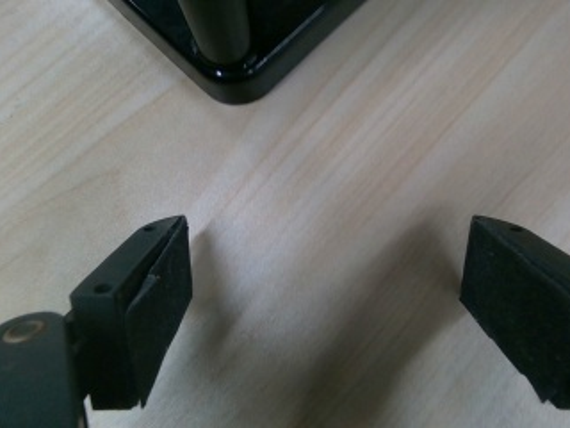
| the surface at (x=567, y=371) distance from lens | 0.06 meters |
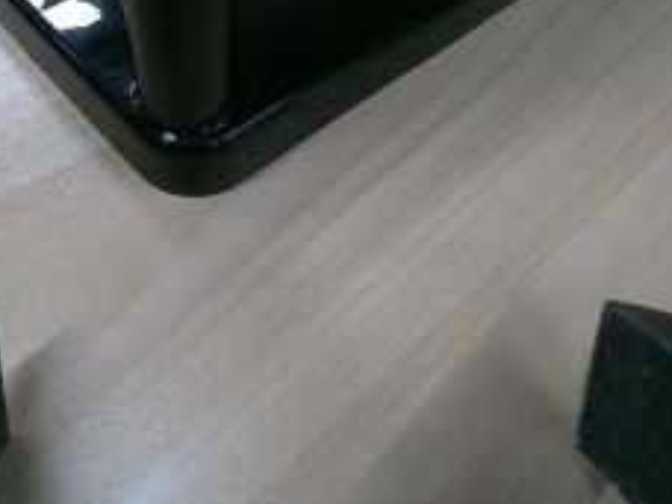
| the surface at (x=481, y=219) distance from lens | 0.12 meters |
